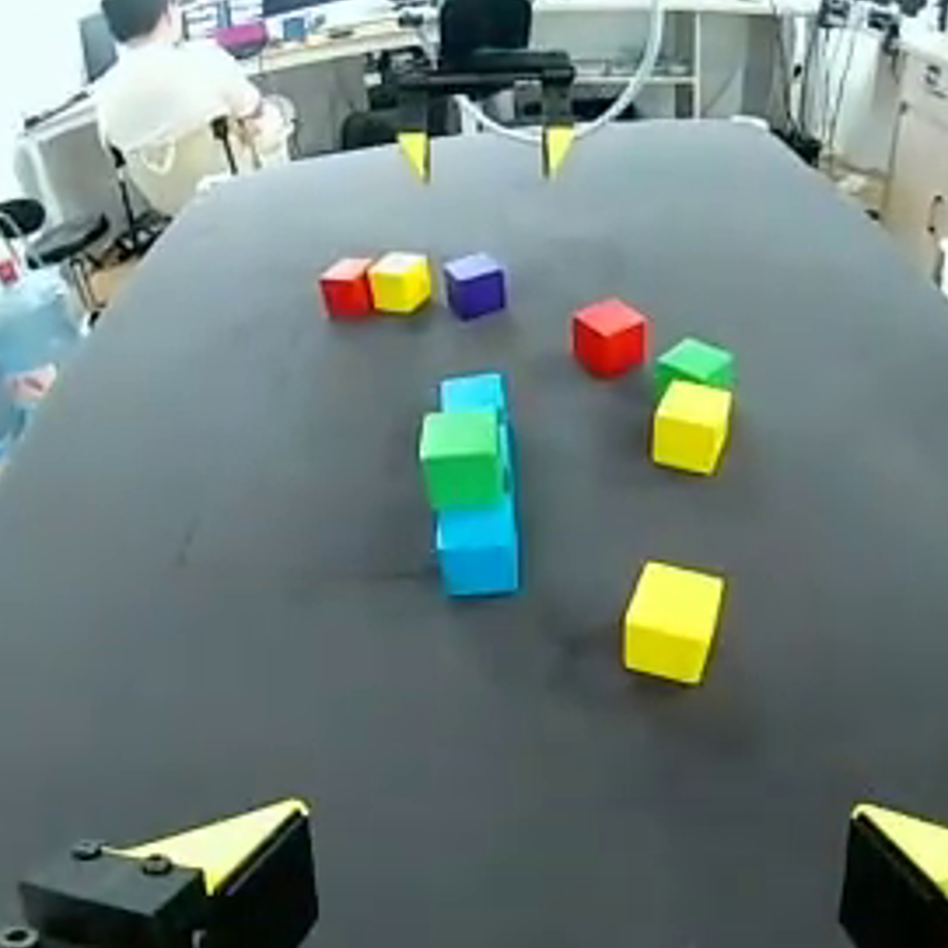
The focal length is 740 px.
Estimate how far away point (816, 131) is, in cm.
232.3
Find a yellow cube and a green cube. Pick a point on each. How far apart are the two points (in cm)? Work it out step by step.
Yellow cube: at (669, 620), depth ≈ 26.4 cm
Green cube: at (460, 446), depth ≈ 28.8 cm
Offset across the image ≈ 10.4 cm
Depth offset = 28.8 - 26.4 = 2.4 cm
Distance = √(offset across the image² + depth offset²) = √(10.4² + 2.4²) = 10.7 cm
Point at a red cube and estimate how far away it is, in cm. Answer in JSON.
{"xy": [606, 330], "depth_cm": 39.7}
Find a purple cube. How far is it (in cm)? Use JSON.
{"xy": [477, 278], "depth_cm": 44.8}
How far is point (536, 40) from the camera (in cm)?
239.7
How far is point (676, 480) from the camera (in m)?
0.356
